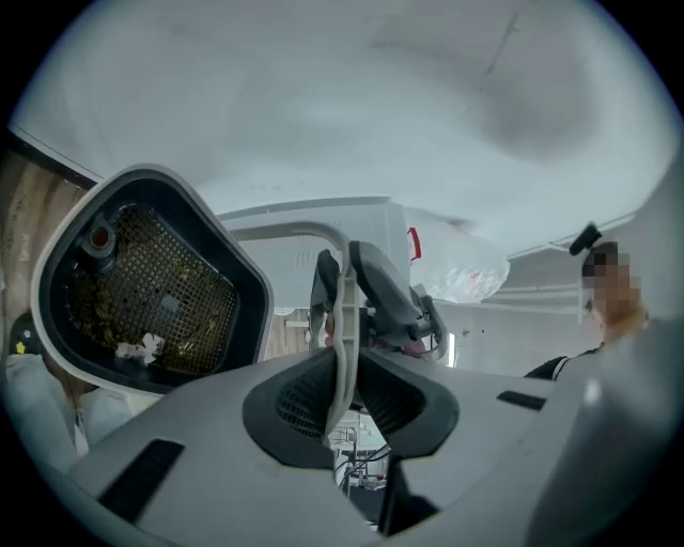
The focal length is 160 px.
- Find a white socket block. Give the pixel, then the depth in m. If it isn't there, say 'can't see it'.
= can't see it
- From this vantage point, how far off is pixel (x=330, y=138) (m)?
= 0.223
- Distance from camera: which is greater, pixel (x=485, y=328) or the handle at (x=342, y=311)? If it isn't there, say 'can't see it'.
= pixel (x=485, y=328)
